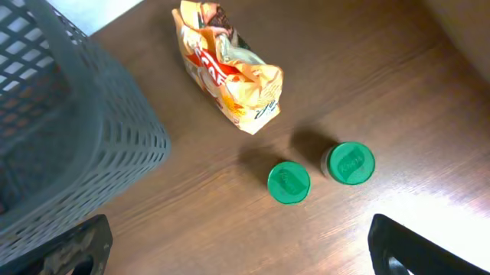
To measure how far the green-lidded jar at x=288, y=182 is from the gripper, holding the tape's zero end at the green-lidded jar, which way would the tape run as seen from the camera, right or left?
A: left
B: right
A: left
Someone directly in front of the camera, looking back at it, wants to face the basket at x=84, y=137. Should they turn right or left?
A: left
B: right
B: right
